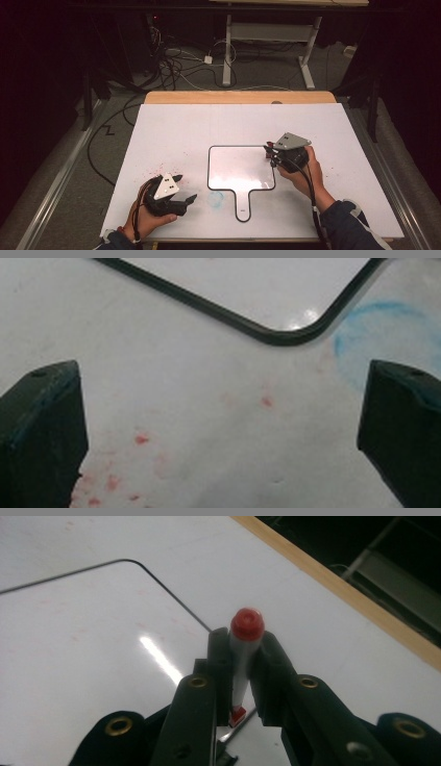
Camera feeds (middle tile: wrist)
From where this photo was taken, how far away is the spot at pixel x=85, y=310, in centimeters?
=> 18.1 cm.
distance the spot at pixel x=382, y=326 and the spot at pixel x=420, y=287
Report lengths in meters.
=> 0.027 m.
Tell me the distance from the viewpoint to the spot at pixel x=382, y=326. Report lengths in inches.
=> 6.5 in.
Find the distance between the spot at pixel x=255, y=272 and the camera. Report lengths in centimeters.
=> 18.3 cm.
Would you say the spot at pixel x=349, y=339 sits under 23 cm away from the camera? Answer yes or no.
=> Yes.
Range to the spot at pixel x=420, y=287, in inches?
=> 6.9 in.
